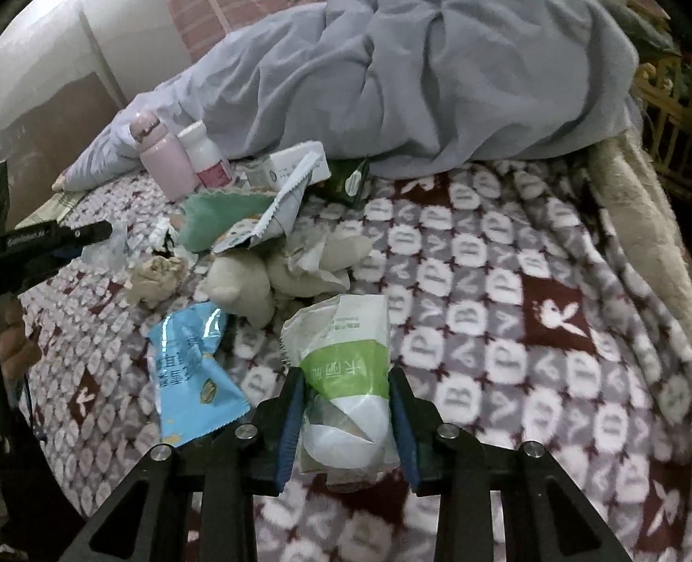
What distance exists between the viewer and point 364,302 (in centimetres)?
12.6

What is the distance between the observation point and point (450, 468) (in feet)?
0.200

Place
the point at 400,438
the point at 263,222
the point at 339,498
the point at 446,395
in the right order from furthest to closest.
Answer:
the point at 263,222
the point at 446,395
the point at 339,498
the point at 400,438

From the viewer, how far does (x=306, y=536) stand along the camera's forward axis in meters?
0.100

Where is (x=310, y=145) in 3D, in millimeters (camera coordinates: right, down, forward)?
(-30, -117, 229)

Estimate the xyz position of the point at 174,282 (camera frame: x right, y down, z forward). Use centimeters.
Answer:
(-16.4, -0.2, 24.3)

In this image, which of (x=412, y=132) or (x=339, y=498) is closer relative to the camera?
(x=339, y=498)

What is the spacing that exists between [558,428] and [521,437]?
23 mm

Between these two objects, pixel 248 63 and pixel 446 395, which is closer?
pixel 446 395

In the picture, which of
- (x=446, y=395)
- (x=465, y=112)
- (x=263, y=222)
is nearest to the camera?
(x=446, y=395)

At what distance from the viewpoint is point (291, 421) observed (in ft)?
0.280

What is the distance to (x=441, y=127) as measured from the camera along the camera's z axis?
0.215 m

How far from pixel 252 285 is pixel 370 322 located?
0.304ft

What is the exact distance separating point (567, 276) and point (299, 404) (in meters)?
0.193

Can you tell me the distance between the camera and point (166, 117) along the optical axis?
0.461 meters

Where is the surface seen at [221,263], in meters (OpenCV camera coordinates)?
(-0.082, -0.013, 0.180)

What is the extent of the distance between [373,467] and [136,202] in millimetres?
627

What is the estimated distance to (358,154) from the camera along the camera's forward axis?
258 mm

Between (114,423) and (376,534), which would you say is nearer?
(376,534)

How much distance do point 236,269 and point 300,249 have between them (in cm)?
4.4

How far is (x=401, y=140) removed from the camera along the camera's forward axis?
23.1 cm

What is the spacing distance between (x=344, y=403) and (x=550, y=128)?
0.243 meters

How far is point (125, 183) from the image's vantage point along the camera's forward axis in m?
0.598
